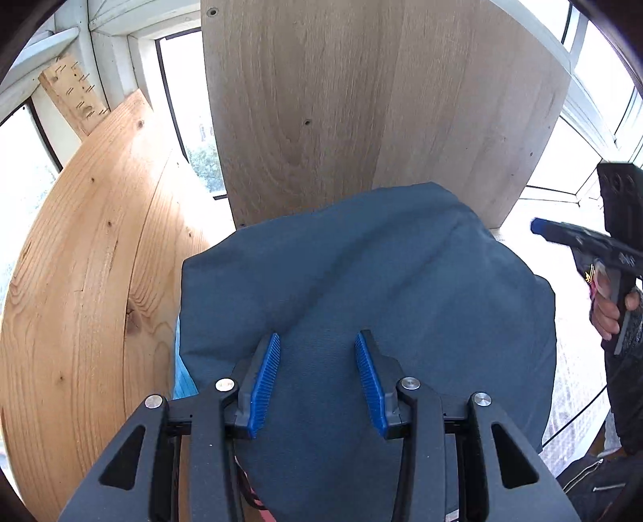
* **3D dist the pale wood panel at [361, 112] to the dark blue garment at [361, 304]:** 19.8 cm
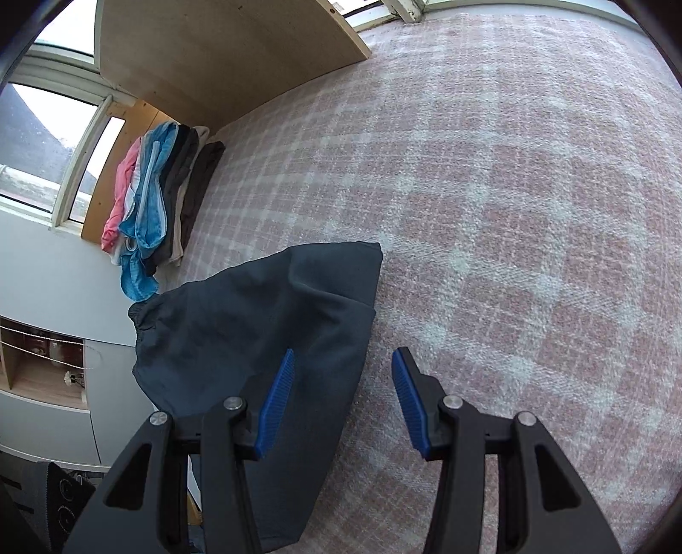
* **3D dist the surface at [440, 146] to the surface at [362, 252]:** 8.9 cm
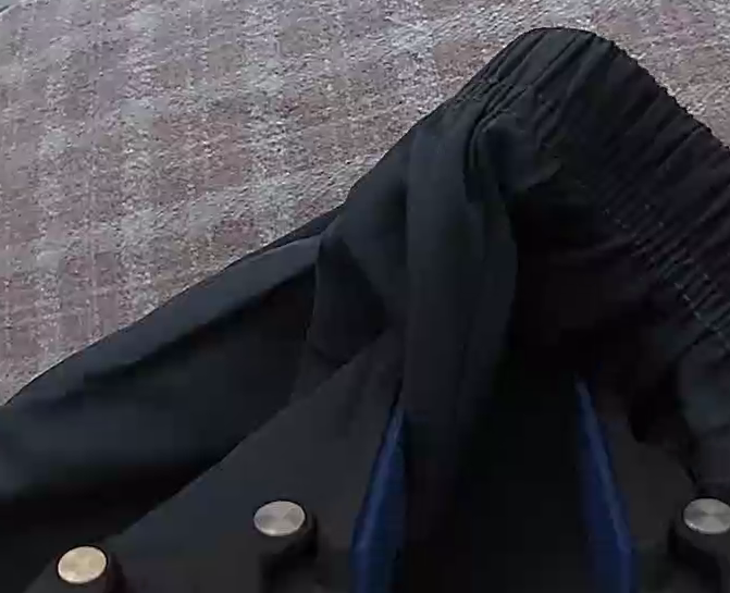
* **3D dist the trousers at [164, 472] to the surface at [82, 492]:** 3.3 cm
